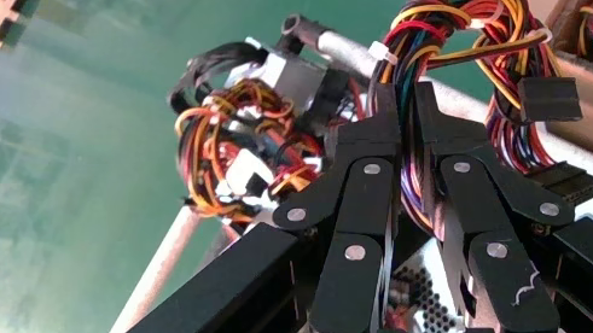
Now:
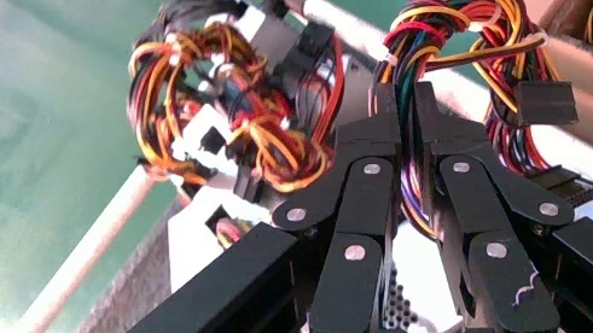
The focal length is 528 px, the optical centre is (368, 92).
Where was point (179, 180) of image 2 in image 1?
[227, 220]
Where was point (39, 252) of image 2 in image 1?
[86, 286]
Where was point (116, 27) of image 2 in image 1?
[133, 58]
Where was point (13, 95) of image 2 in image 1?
[43, 137]
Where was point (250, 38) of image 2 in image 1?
[274, 84]
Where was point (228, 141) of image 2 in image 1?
[270, 184]
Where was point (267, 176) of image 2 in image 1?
hidden
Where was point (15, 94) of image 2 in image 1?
[44, 136]
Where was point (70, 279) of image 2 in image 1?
[135, 315]
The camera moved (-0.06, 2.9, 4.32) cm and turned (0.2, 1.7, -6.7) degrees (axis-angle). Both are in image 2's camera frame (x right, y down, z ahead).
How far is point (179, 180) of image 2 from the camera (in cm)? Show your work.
Same point in image 1: (227, 220)
Lens distortion: small
With the camera's turn undone = (227, 220) rotated by (-0.2, -1.7, 6.7) degrees = (196, 205)
Parallax in y = 205 - 180 = 25 px
Pixels from centre = 205 - 92 = 113 px
Depth = (focal length · move down - pixels from centre · move ahead) / parallax = (528 · 2.9 - 113 · 4.32) / 25 = (1531.2 - 488.16) / 25 = 1043.04 / 25 = 41.7 cm
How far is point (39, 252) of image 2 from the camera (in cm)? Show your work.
Same point in image 1: (86, 286)
Lens distortion: small
With the camera's turn undone = (86, 286) rotated by (-0.2, -1.7, 6.7) degrees = (44, 256)
Parallax in x = 44 - 39 = 5 px, too small to triangulate
Estimated depth ≈ 266.1 cm
